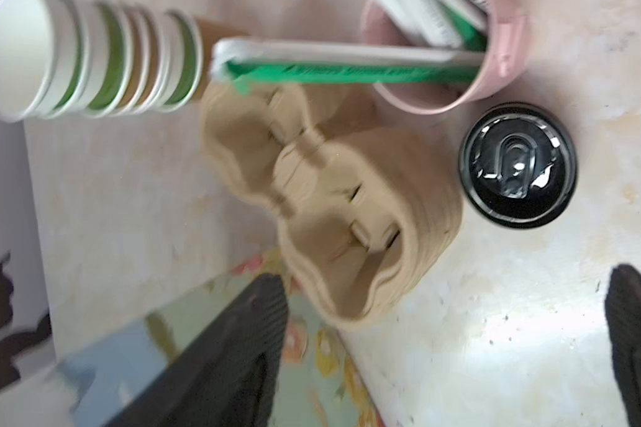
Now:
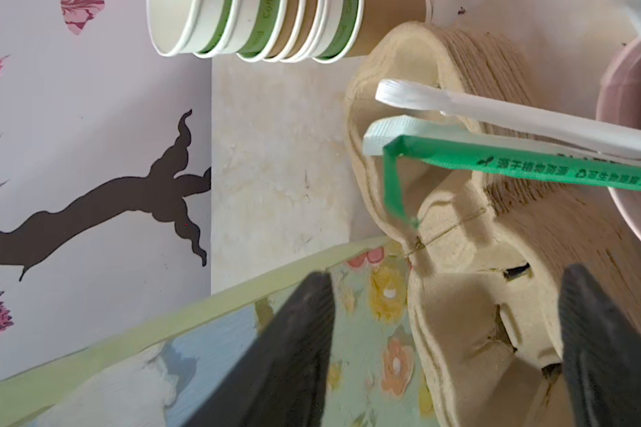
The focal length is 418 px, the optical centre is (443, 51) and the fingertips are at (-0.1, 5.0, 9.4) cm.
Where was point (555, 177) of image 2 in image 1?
[334, 77]
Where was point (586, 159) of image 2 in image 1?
[352, 65]
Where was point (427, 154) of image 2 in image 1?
[251, 68]
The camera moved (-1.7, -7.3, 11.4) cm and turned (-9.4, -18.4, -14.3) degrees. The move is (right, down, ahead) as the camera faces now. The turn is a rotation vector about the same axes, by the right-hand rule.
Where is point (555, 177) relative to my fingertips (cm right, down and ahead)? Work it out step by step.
Same point in image 1: (334, 77)
Lens distortion: small
Without the rotation = (334, 77) rotated by (9.4, 18.4, 14.3) degrees = (475, -2)
Disparity in y = -2 − 177 = -179 px
Pixels from centre = -2 − 51 = -53 px
Depth = (focal length × move down − pixels from centre × move ahead) / disparity = (418 × (-7.3) − (-53) × 11.4) / (-179) = (-3051.4 − (-604.2)) / (-179) = -2447.2 / (-179) = 13.7 cm
Right of the camera ≈ 3.7 cm
Down from the camera ≈ 3.9 cm
From the fingertips = (right, down, depth) − fingertips = (3.7, 3.9, 13.7) − (-0.1, 5.0, 9.4) = (3.8, -1.1, 4.3) cm
Between the fingers? no
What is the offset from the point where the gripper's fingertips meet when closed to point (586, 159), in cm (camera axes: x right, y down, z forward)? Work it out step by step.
Same point in image 1: (352, 65)
Lens distortion: small
Without the rotation = (352, 65) rotated by (9.4, 18.4, 14.3) degrees = (494, -10)
Disparity in y = -10 − 159 = -169 px
Pixels from centre = -10 − 51 = -61 px
Depth = (focal length × move down − pixels from centre × move ahead) / disparity = (418 × (-7.3) − (-61) × 11.4) / (-169) = (-3051.4 − (-695.4)) / (-169) = -2356 / (-169) = 13.9 cm
Right of the camera ≈ 4.8 cm
Down from the camera ≈ 3.4 cm
From the fingertips = (right, down, depth) − fingertips = (4.8, 3.4, 13.9) − (-0.1, 5.0, 9.4) = (4.9, -1.6, 4.5) cm
Between the fingers? no
